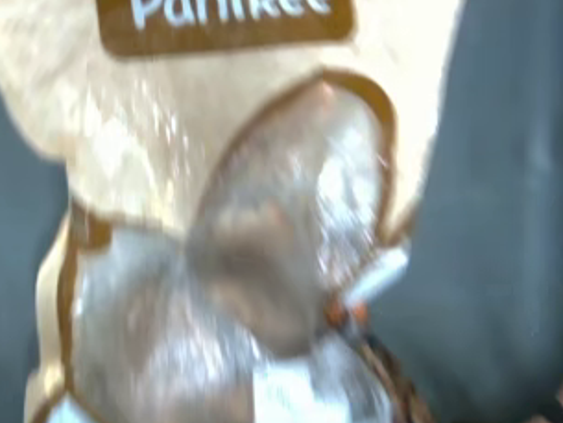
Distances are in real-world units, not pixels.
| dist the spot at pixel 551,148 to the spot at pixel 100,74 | 167 millimetres |
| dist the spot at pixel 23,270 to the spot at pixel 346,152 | 114 millimetres |
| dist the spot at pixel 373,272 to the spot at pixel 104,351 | 92 millimetres |
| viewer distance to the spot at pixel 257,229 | 181 millimetres |
